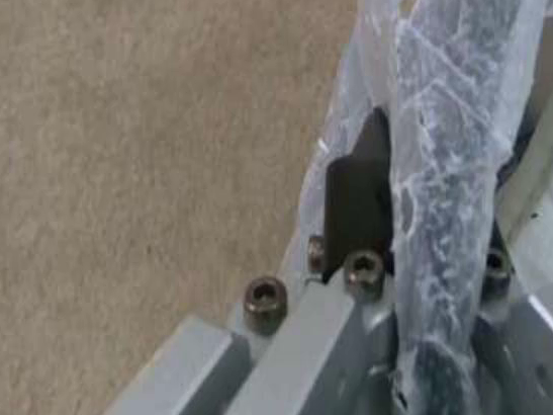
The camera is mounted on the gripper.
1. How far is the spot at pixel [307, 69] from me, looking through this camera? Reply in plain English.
Relative to the camera, the spot at pixel [307, 69] sits at a depth of 429 mm.
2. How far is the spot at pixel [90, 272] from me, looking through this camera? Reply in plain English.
Relative to the camera, the spot at pixel [90, 272] sits at a depth of 403 mm.
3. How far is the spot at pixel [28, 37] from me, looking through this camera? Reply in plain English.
Relative to the camera, the spot at pixel [28, 37] sits at a depth of 440 mm.
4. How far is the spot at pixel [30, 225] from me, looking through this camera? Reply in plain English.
Relative to the camera, the spot at pixel [30, 225] sits at a depth of 411 mm.
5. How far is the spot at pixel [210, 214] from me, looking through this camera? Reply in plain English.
Relative to the camera, the spot at pixel [210, 214] sits at a depth of 408 mm.
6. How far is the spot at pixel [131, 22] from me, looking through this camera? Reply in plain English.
Relative to the camera, the spot at pixel [131, 22] sits at a depth of 441 mm.
